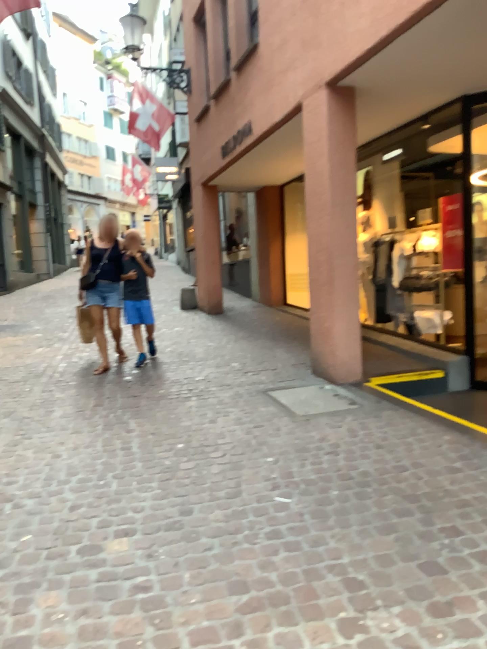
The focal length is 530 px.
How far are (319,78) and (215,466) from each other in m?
3.34

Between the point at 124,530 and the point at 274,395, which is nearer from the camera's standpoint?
the point at 124,530

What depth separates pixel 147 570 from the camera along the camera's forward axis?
2.19 meters

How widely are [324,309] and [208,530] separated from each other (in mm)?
2783

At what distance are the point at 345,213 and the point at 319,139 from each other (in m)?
0.69

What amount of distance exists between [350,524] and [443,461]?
2.98ft

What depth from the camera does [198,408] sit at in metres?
4.27

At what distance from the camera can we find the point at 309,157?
484 centimetres

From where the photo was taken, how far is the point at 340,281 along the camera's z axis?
15.7 ft

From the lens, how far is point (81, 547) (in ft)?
7.77

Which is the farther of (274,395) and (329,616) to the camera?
(274,395)

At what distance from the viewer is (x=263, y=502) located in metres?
2.72

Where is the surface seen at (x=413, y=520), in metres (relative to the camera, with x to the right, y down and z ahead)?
(0.80, 0.94, 2.48)

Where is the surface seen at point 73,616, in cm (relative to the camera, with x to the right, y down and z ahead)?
(-61, 108, 193)

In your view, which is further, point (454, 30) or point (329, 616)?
point (454, 30)

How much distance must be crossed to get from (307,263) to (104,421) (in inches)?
89.4

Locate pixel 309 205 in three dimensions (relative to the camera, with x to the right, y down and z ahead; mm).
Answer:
(601, -1006, 4785)

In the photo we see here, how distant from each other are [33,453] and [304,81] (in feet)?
12.8

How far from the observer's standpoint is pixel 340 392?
15.1 ft

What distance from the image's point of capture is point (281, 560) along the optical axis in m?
2.22

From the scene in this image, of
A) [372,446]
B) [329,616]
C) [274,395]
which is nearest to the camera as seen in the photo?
[329,616]

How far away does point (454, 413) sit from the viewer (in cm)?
458

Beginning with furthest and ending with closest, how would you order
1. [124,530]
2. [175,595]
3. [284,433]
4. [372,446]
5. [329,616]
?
[284,433] → [372,446] → [124,530] → [175,595] → [329,616]
